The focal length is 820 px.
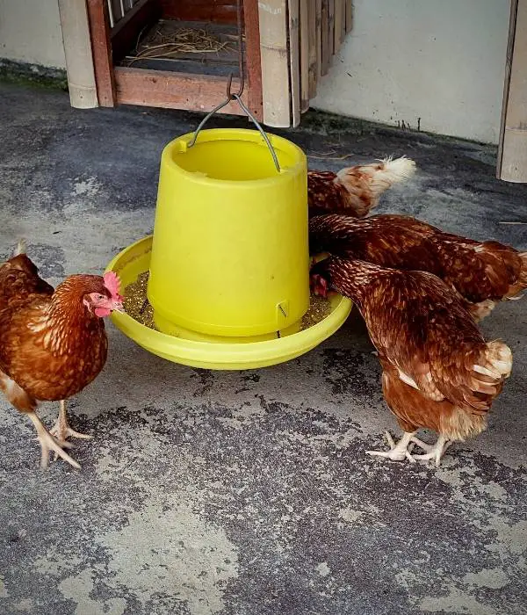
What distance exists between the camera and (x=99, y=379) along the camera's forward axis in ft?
9.50

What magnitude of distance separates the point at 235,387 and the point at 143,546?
75cm

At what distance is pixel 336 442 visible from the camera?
2.66 meters

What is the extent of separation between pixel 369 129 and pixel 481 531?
2.80 metres

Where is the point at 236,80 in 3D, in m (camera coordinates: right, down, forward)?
(-0.12, -1.01, 3.63)

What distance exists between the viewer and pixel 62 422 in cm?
262

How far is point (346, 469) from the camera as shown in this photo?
256 cm

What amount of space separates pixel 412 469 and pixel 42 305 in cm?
124

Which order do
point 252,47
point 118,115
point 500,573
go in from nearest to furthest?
point 500,573 < point 252,47 < point 118,115

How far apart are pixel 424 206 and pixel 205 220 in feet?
5.63

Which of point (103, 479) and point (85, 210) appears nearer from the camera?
point (103, 479)

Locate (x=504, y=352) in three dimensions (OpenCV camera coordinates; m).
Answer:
(0.63, 0.12, 2.13)

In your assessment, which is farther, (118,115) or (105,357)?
(118,115)

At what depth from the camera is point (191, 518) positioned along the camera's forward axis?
238 cm

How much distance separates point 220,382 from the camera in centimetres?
291

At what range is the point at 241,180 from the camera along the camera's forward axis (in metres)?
2.75

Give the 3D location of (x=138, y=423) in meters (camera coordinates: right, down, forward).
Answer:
(-0.41, 0.38, 2.71)

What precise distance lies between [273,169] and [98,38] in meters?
1.12

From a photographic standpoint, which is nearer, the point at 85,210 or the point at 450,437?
the point at 450,437

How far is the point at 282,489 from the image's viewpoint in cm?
248

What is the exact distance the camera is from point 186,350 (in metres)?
2.54

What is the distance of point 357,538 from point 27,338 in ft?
3.63

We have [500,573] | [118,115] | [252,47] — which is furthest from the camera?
[118,115]
